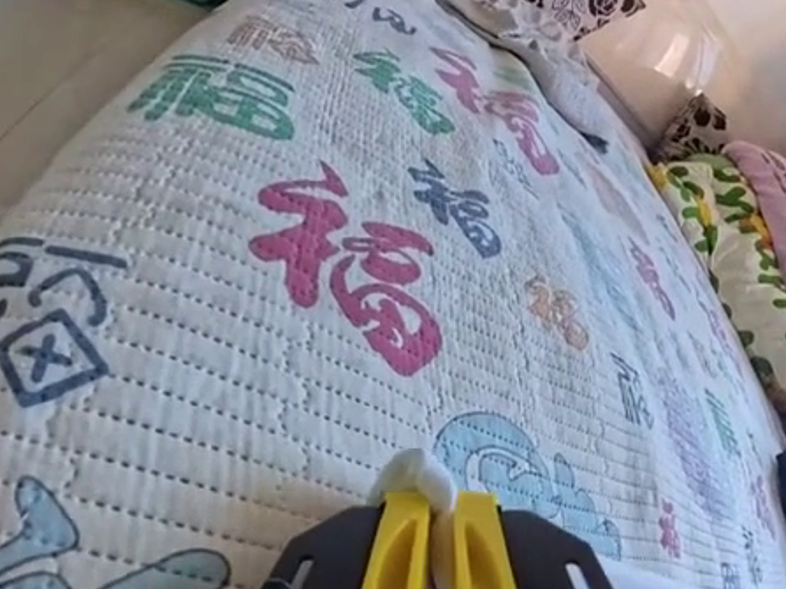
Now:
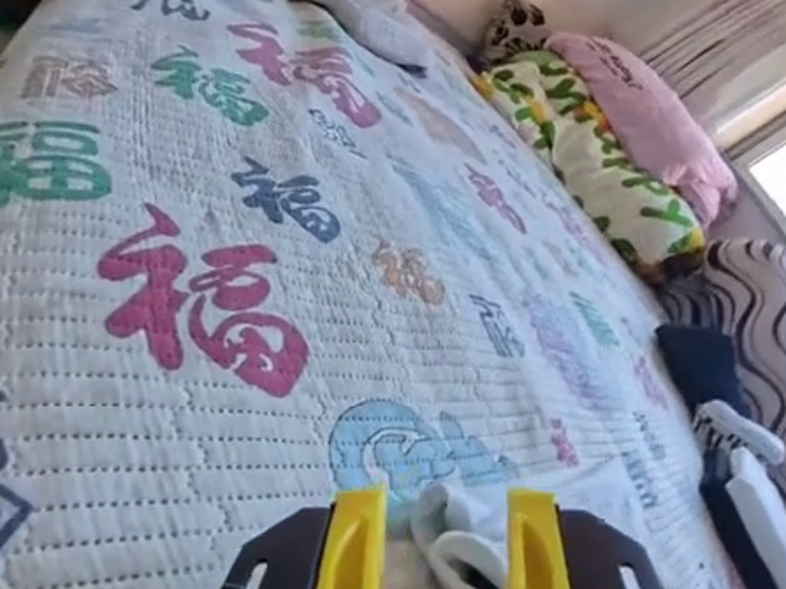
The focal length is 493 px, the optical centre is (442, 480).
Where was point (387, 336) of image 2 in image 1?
[523, 361]
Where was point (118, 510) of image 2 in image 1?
[196, 410]
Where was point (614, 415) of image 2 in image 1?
[723, 522]
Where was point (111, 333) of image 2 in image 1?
[253, 252]
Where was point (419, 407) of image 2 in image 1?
[537, 439]
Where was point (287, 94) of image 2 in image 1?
[475, 120]
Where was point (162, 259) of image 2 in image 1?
[323, 210]
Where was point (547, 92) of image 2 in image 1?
[717, 196]
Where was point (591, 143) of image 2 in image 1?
[751, 255]
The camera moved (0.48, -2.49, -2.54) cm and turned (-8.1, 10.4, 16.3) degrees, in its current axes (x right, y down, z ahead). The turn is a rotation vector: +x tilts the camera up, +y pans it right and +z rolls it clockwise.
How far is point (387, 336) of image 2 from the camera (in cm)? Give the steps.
Match in image 1: (523, 361)
Lens distortion: small
With the camera's turn undone = (523, 361) rotated by (8.1, -10.4, -16.3) degrees = (387, 280)
Shift in y = 280 - 336 = -56 px
Pixels from centre = 280 - 480 = -200 px
Depth = (focal length * move down - pixels from centre * move ahead) / shift = (493 * (-2.49) - (-200) * (-2.54)) / (-56) = (-1227.57 - 508) / (-56) = -1735.57 / (-56) = 31.0 cm
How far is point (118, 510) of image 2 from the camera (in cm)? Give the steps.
Match in image 1: (196, 410)
Lens distortion: too large to triangulate
Depth ≈ 14.9 cm
